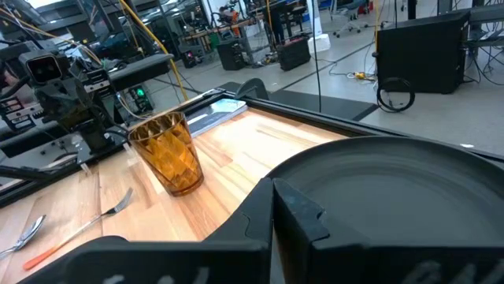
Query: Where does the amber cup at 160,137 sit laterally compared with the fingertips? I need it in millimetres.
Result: My estimate is 138mm to the left.
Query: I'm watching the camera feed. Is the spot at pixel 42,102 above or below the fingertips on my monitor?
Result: The spot at pixel 42,102 appears above the fingertips in the picture.
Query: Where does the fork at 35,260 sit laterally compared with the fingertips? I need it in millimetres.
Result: My estimate is 326mm to the left.
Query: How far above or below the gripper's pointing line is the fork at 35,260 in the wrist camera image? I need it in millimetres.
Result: Moving 235mm down aligns it.
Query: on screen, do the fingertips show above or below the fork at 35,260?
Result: In the image, the fingertips are above the fork at 35,260.
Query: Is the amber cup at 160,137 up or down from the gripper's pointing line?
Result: Shift down.
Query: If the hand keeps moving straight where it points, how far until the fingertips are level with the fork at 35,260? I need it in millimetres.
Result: 190mm along the approach axis.
